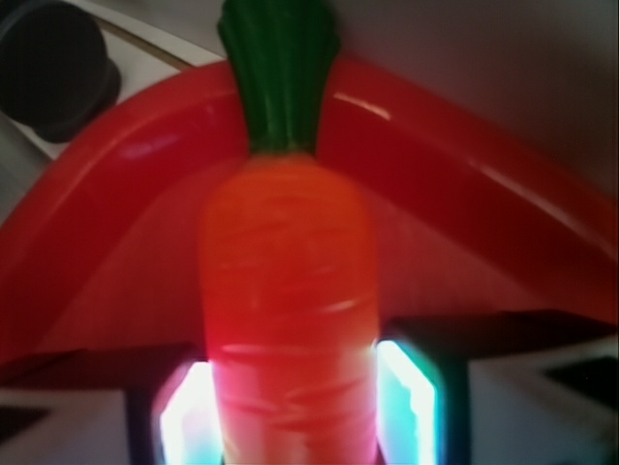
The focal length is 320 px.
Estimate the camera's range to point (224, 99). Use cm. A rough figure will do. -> 7cm
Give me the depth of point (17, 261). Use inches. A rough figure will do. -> 3in
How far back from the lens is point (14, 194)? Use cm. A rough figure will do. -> 9cm
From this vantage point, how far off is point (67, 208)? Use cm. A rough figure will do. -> 7cm
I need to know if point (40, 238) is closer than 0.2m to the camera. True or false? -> true
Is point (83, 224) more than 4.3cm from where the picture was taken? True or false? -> true
